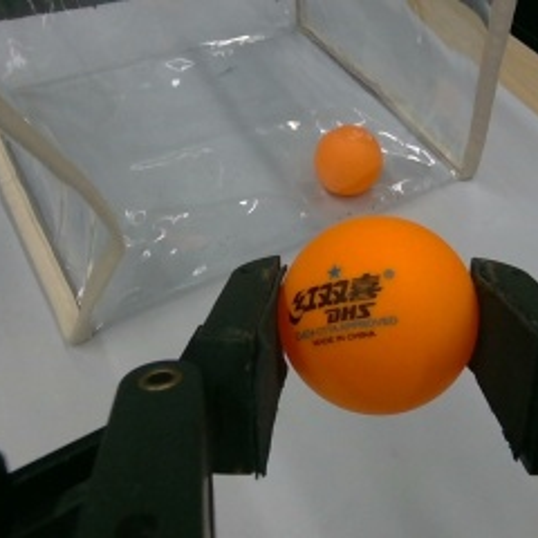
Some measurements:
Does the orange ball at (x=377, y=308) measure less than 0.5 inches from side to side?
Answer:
No
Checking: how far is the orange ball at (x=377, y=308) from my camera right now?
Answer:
69 millimeters
